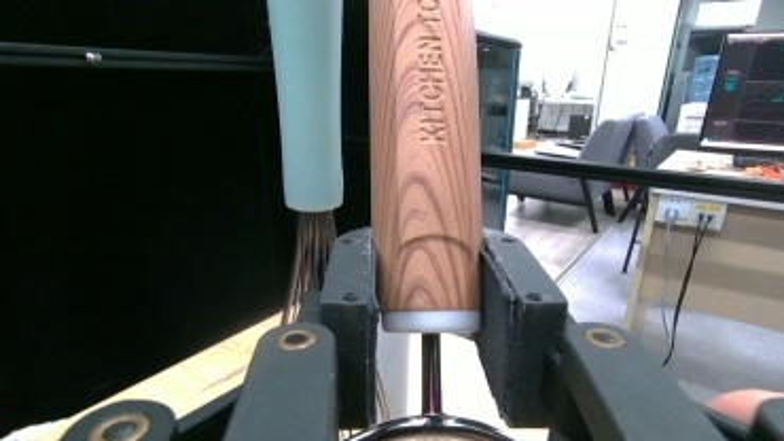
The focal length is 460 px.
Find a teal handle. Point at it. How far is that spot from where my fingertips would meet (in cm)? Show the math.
Where the fingertips would meet: pixel (433, 281), depth ~ 11.2 cm
Teal handle: pixel (306, 104), depth ~ 14.6 cm
Forward = object depth - fingertip depth = 14.6 - 11.2 = 3.4 cm
Right of the fingertips ~ -3.8 cm
Down from the fingertips ~ -5.4 cm
Straight-line distance = sqrt(forward**2 + right**2 + down**2) = sqrt(3.4**2 + (-3.8)**2 + (-5.4)**2) = 7.4 cm
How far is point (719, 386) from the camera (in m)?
1.574
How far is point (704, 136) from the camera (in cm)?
148.2
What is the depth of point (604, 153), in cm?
300.6
